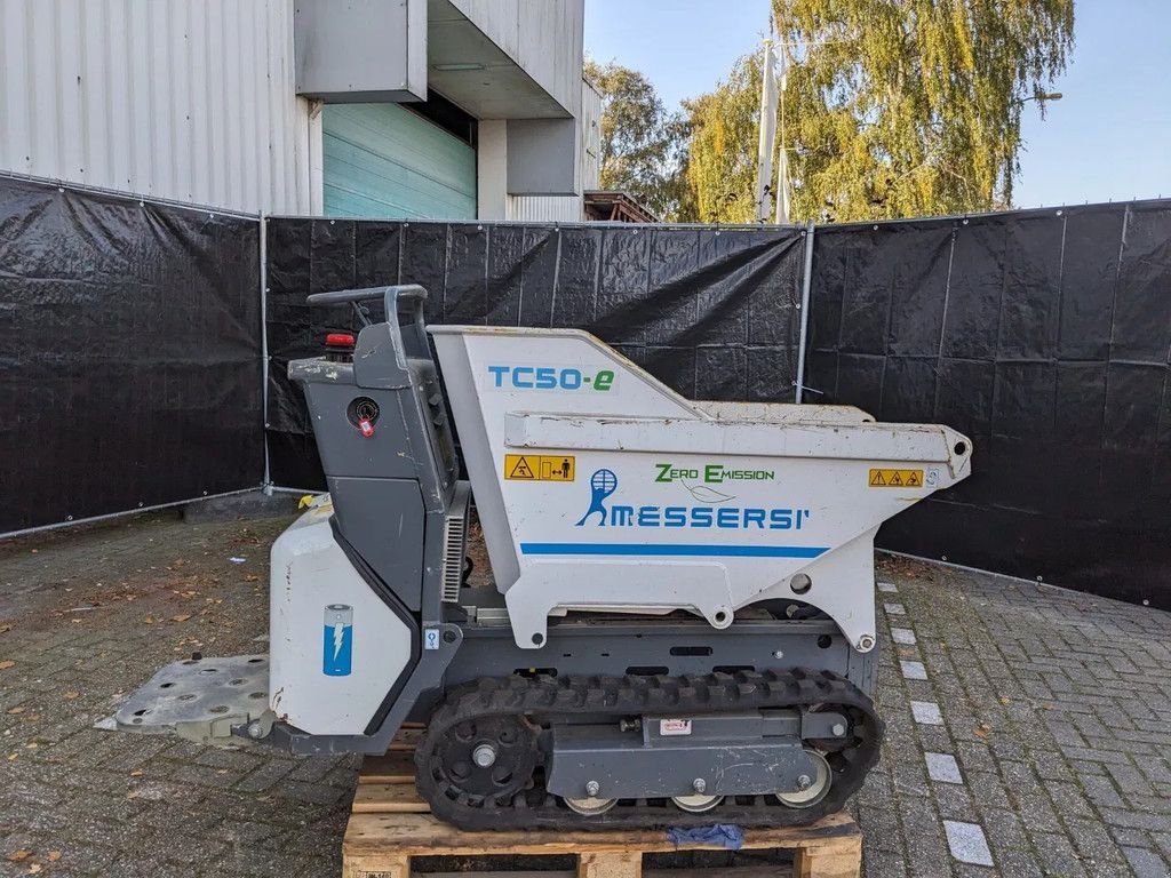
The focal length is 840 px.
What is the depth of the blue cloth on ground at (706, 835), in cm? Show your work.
Endpoints: (667, 832), (745, 838)
Real size ≈ 24.4 cm
Apparent size = √((745 - 667)² + (838 - 832)²) = 78 px
Distance from the camera = focal length × real size / apparent size = 840 × 24.4 / 78 = 262.8 cm
